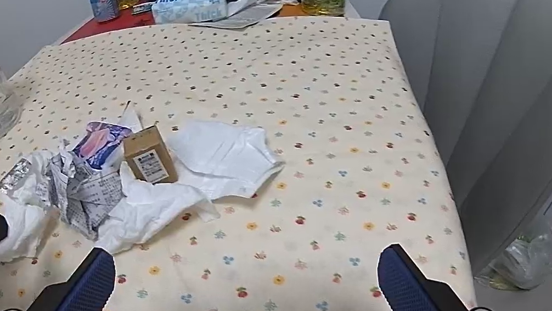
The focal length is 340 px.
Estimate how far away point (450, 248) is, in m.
0.212
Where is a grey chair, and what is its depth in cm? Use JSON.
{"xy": [491, 83], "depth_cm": 47.4}
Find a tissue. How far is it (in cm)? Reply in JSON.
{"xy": [228, 154], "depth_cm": 29.1}
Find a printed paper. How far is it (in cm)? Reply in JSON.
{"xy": [85, 193], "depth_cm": 23.3}
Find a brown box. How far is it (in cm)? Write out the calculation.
Location: (148, 157)
Opposite edges: (129, 167), (168, 151)
Size in the image = sqrt((168 - 129)^2 + (167 - 151)^2) = 42 px
True size ≈ 3.5 cm
Depth = focal length * true size / size in the image = 340 * 3.5 / 42 = 28.3 cm
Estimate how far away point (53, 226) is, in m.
0.260
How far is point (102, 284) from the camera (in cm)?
9.6
